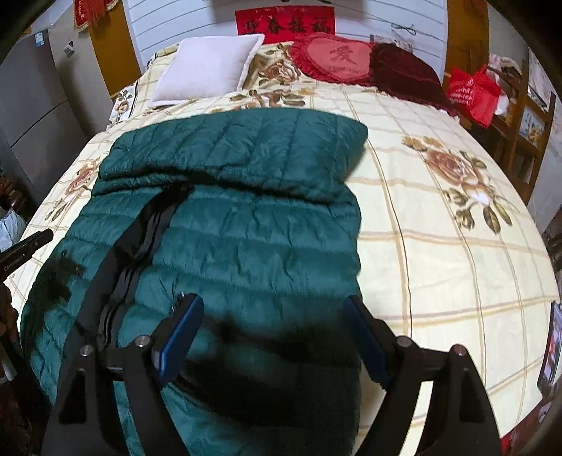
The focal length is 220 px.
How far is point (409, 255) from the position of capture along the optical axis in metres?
0.193

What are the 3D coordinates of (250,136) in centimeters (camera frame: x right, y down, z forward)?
(-2.6, -13.0, 24.8)

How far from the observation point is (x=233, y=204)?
0.760 feet

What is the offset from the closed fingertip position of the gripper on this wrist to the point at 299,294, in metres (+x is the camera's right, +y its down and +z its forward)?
(0.021, 0.005, 0.032)

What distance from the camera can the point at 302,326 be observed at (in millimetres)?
146

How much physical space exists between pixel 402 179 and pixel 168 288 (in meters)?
0.330

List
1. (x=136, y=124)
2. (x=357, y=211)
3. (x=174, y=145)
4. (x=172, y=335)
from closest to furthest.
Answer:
(x=172, y=335) < (x=357, y=211) < (x=174, y=145) < (x=136, y=124)

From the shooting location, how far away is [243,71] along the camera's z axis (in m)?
0.645

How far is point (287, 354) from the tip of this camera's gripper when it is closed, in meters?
0.045

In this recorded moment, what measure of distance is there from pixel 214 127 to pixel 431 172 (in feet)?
1.167

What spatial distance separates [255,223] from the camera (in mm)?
211

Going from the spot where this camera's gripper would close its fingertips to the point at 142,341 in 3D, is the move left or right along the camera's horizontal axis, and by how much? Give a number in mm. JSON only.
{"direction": "left", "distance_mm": 53}

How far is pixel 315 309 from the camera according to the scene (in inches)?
6.01

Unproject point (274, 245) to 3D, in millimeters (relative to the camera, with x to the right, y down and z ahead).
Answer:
(3, 5, 193)

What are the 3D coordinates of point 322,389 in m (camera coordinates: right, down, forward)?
(0.034, 0.100, 0.115)

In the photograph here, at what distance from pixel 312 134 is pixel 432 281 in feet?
0.712

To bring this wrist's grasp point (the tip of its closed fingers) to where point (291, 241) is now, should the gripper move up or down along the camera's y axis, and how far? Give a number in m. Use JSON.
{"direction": "up", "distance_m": 0.035}

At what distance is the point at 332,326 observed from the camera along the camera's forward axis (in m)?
0.143

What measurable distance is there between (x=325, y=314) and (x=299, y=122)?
234mm

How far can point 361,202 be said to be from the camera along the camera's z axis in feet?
0.810

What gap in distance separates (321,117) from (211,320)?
0.280 meters

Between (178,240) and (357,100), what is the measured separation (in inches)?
23.61

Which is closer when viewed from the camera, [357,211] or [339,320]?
[339,320]

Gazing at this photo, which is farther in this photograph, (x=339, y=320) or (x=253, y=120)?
(x=253, y=120)

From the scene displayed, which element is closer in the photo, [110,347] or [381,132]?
[110,347]

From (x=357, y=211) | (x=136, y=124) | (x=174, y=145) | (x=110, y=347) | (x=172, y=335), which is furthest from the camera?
(x=136, y=124)

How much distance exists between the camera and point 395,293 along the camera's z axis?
6.81 inches
